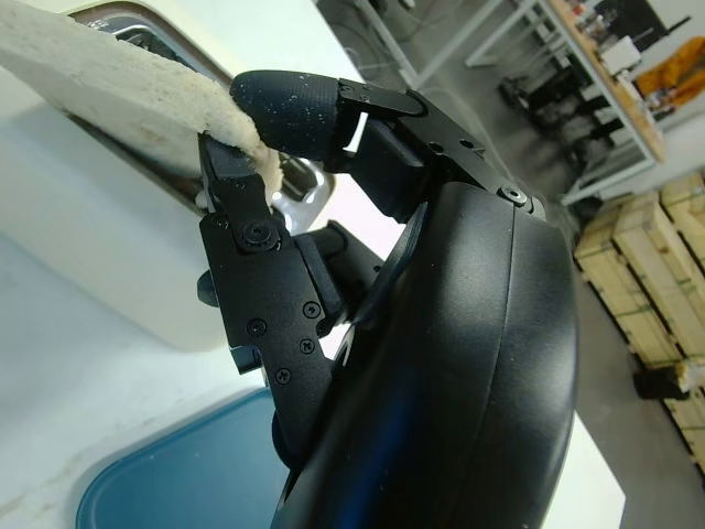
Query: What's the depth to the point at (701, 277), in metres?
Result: 2.189 m
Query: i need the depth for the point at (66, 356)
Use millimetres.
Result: 240 mm
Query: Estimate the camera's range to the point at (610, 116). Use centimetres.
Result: 332.9 cm
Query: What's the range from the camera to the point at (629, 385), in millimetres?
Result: 2401 mm
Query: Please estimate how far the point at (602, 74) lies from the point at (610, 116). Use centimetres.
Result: 128.1 cm
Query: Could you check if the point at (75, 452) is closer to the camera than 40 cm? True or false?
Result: true
